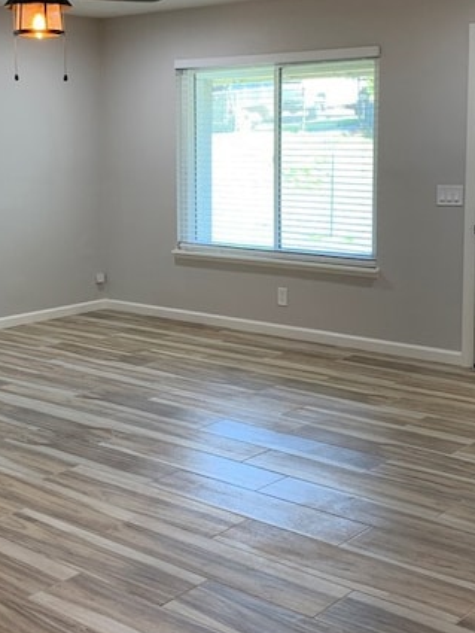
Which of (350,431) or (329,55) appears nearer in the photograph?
(350,431)

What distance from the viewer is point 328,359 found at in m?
6.34

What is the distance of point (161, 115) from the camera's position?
7418 mm

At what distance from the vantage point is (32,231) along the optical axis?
738 cm

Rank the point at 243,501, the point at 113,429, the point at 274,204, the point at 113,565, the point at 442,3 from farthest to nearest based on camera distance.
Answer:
the point at 274,204 → the point at 442,3 → the point at 113,429 → the point at 243,501 → the point at 113,565

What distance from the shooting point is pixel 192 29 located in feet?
23.2

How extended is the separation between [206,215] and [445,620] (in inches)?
191

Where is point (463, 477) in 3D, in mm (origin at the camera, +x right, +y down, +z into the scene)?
(1022, 723, 4212)

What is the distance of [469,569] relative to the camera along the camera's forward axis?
3348mm

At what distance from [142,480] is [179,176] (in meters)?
3.81

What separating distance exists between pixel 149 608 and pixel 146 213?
198 inches

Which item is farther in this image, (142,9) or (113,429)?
(142,9)

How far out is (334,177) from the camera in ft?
21.6

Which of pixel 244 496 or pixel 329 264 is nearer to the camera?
pixel 244 496

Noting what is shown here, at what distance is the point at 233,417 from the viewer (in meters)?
5.05

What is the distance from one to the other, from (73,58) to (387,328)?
3.50 m

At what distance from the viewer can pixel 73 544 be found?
137 inches

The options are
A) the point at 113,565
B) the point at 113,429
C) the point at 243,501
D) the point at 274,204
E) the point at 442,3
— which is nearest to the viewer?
the point at 113,565

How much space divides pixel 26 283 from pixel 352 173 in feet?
9.41

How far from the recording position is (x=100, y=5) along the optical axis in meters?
6.71

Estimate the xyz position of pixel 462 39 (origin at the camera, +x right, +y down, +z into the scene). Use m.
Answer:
(1.45, -1.79, 5.78)

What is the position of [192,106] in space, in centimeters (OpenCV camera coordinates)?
(-37, -174, 732)

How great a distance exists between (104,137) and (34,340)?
6.66 ft
